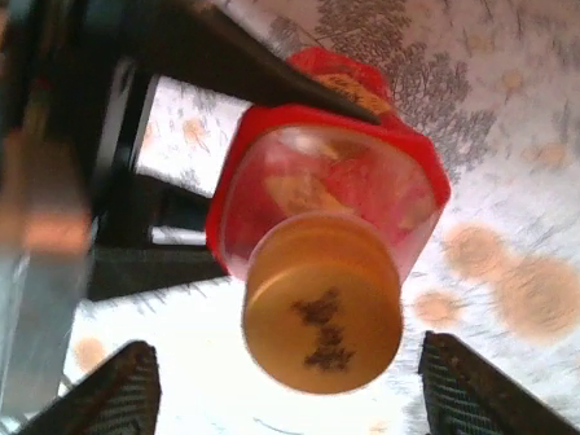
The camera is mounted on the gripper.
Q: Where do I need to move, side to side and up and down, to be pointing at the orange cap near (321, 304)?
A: Right 5 mm, up 15 mm.
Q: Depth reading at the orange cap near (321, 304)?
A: 87 mm.
